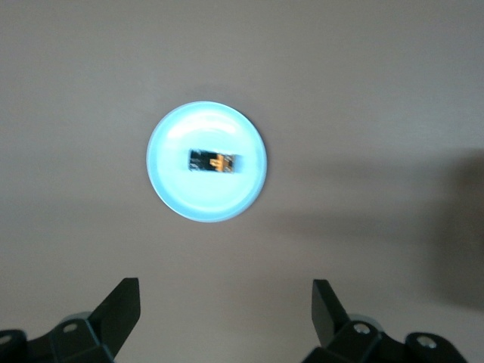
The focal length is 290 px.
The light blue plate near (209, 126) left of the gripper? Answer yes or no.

Yes

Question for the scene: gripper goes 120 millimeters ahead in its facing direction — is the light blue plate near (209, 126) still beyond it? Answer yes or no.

Yes

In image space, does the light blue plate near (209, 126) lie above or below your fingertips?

Above

